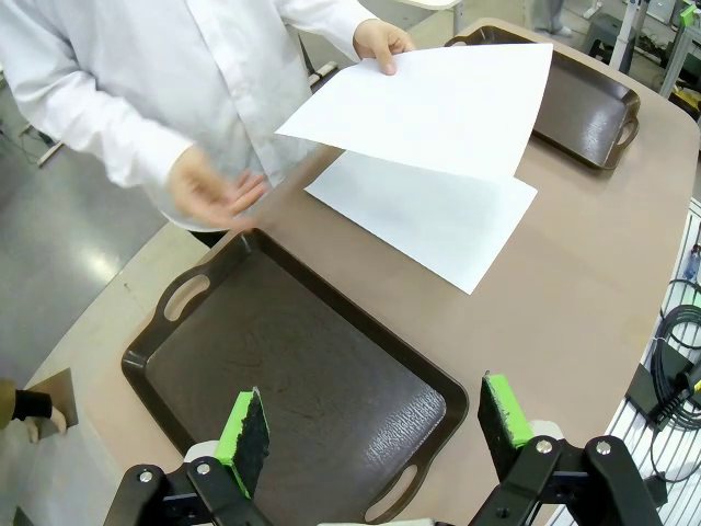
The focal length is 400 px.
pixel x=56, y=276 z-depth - 1719 mm
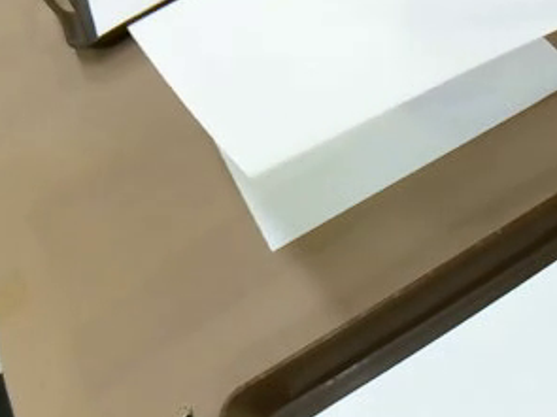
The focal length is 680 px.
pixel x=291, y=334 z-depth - 485 mm
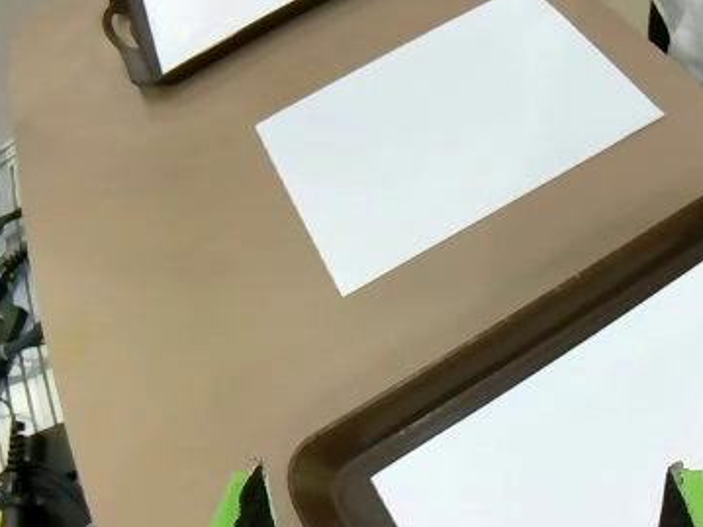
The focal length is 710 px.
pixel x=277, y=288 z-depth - 549 mm
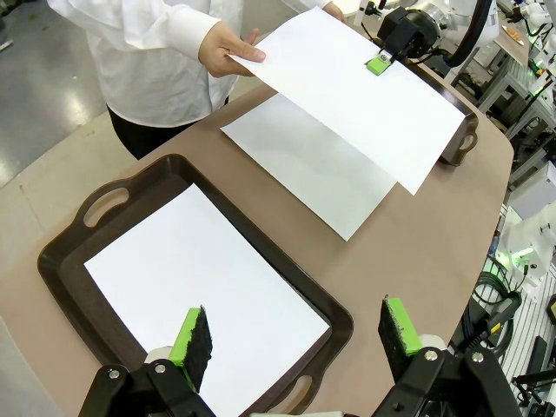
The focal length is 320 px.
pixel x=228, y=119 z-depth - 565 mm
